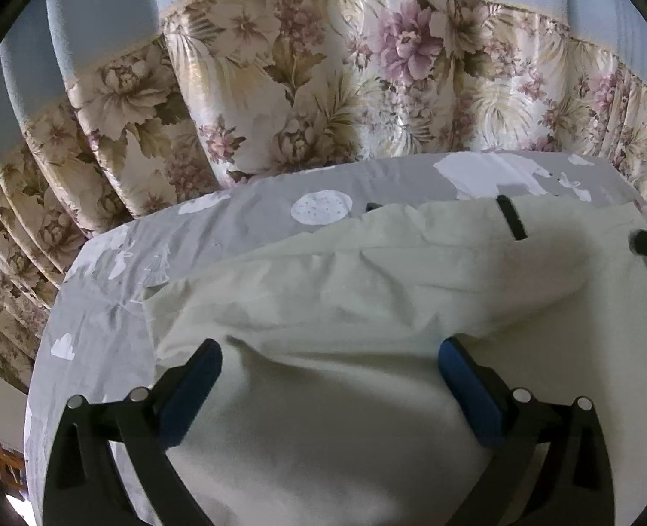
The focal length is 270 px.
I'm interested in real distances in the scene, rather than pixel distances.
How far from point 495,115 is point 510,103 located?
0.041 meters

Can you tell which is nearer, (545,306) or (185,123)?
(545,306)

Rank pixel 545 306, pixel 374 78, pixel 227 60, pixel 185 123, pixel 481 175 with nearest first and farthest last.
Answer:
pixel 545 306 < pixel 227 60 < pixel 481 175 < pixel 374 78 < pixel 185 123

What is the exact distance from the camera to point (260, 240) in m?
0.236

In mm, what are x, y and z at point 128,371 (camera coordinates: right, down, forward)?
(-166, 92, 165)

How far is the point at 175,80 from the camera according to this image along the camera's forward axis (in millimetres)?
274

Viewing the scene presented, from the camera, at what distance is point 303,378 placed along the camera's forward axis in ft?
0.346

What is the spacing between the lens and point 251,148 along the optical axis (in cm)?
29.0

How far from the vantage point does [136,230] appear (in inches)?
11.86

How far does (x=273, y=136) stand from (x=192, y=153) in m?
0.176

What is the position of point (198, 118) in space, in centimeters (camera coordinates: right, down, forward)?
(-14.8, -16.9, 25.1)

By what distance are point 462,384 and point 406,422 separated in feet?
0.090

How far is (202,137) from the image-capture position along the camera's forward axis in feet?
0.893

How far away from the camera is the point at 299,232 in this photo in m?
0.234

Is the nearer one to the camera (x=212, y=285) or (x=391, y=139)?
(x=212, y=285)

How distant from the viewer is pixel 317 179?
287mm

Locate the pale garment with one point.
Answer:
(371,298)

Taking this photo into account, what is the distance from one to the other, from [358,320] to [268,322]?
0.043 metres
